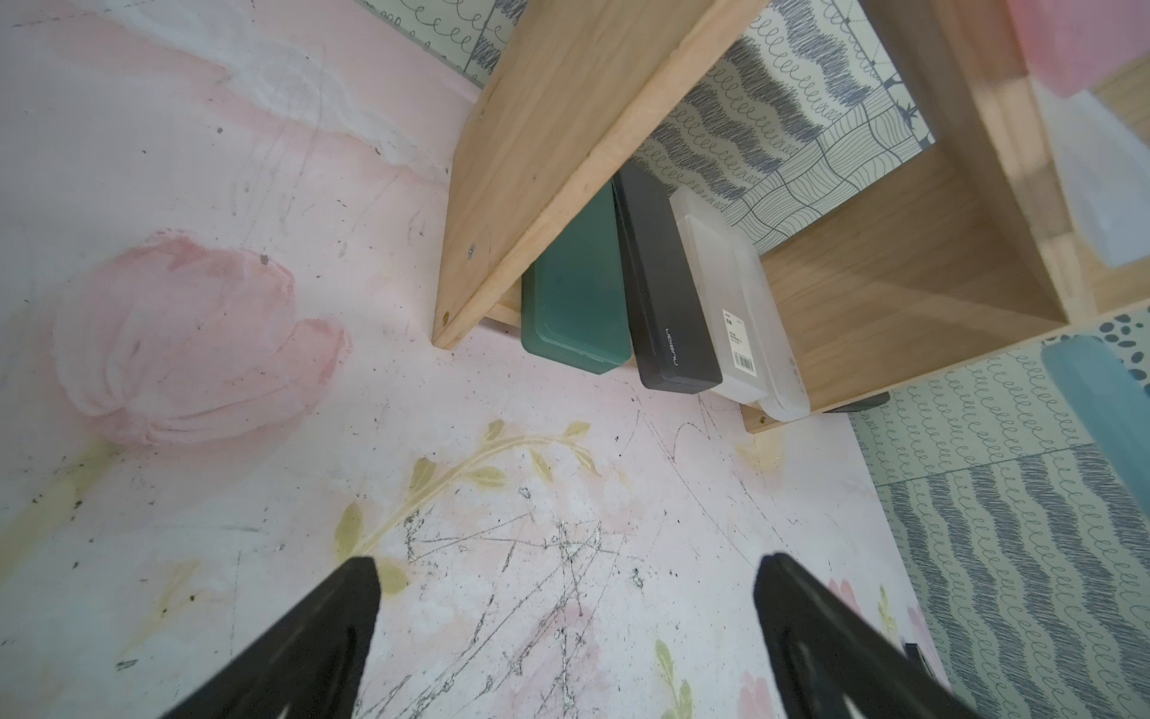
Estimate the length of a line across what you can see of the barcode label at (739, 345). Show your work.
Physical size ~ 5.3 cm
Opposite edges: (733, 314), (746, 372)
Size in pixels = sqrt((746 - 733)**2 + (372 - 314)**2) = 59 px
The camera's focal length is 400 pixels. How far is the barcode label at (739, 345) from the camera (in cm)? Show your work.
Depth = focal length * physical size / size in pixels = 400 * 5.3 / 59 = 35.9 cm
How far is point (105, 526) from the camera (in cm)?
15.9
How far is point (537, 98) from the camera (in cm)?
22.2
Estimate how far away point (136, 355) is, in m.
0.184
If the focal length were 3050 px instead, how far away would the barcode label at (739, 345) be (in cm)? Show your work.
Depth = focal length * physical size / size in pixels = 3050 * 5.3 / 59 = 274.0 cm
